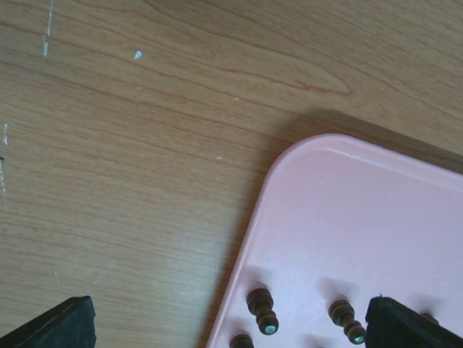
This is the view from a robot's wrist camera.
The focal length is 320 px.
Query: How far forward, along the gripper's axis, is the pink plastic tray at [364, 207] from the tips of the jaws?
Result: Estimated 9.9 centimetres.
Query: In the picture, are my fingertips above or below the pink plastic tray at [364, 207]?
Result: The fingertips appear below the pink plastic tray at [364, 207] in the picture.
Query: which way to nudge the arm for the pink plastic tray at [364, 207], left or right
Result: I'm going with right.
